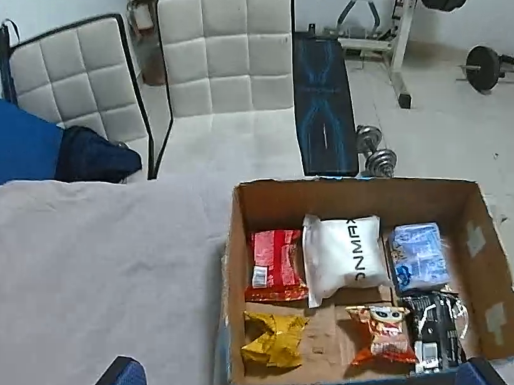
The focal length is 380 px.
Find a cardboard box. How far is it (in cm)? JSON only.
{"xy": [450, 203], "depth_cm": 51.1}
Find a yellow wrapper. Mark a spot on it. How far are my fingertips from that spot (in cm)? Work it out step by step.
Where the fingertips would meet: pixel (298, 346), depth ≈ 13.1 cm
Yellow wrapper: pixel (276, 349), depth ≈ 41.3 cm
Forward = object depth - fingertip depth = 41.3 - 13.1 = 28.2 cm
Right of the fingertips ≈ -2.5 cm
Down from the fingertips ≈ 7.8 cm
Straight-line distance = sqrt(forward^2 + right^2 + down^2) = sqrt(28.2^2 + (-2.5)^2 + 7.8^2) = 29.4 cm
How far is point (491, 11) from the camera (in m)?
1.765
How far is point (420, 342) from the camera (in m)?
0.442
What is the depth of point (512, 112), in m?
1.892
